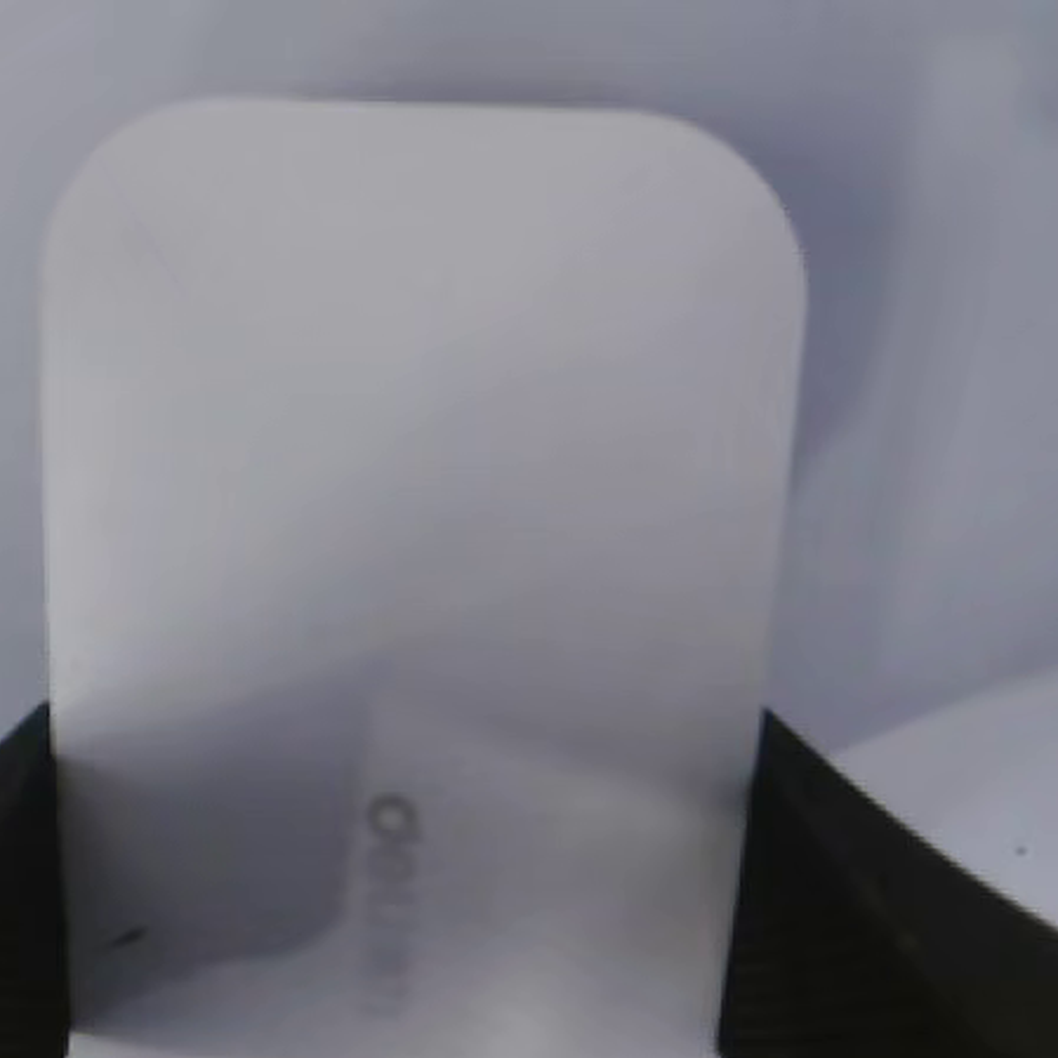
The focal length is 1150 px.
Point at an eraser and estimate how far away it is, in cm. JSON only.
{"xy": [422, 472], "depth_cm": 9.4}
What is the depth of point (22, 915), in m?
0.094
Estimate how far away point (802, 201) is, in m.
0.136
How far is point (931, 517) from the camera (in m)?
0.146
